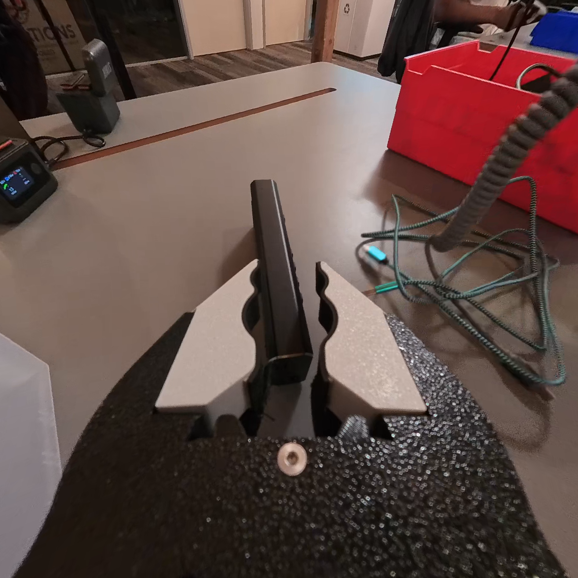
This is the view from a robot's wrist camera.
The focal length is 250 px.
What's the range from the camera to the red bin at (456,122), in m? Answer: The red bin at (456,122) sits about 0.292m away.
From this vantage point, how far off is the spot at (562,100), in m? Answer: It's 0.111m away.
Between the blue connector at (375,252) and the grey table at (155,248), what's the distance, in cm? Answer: About 21.1cm apart.
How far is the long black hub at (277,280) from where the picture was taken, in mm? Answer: The depth is 154mm.
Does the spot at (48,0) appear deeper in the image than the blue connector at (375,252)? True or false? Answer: true
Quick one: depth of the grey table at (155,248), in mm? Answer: Looks like 232mm.
